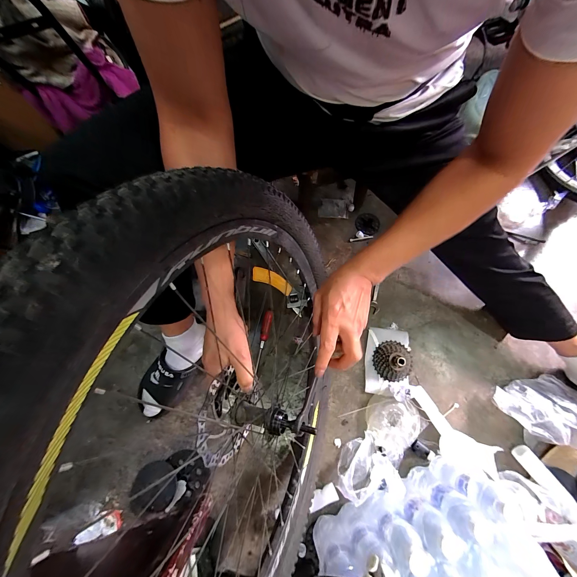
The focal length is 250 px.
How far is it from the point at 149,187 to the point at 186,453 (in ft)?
2.246

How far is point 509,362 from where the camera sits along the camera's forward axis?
0.705m

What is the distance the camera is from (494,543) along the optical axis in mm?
424

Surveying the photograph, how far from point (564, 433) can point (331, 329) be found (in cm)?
69.4

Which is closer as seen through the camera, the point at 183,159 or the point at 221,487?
the point at 183,159

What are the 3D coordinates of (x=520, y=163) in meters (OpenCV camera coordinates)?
(0.274, -0.148, 0.297)

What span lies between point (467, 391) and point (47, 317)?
0.867 meters

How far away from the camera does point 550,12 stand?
178 millimetres

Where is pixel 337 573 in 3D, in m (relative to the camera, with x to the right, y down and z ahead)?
(0.084, 0.487, 0.430)

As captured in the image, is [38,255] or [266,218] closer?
[38,255]

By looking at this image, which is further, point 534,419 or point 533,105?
point 534,419

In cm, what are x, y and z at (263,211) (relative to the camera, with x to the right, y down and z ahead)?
(-3.2, -9.7, 31.6)

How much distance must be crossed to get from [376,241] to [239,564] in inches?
30.26

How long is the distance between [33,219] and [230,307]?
91.2 cm

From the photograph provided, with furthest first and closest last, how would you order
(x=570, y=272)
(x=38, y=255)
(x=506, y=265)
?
1. (x=570, y=272)
2. (x=506, y=265)
3. (x=38, y=255)

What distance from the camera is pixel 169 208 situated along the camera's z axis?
17.9cm

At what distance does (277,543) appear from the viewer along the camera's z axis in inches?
17.19

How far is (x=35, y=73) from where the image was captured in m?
0.495

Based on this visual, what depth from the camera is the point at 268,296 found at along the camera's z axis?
0.725 m

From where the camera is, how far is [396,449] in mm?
632

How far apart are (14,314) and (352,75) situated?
1.203 ft

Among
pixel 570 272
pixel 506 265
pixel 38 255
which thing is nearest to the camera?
pixel 38 255

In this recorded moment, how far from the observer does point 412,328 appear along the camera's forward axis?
720mm
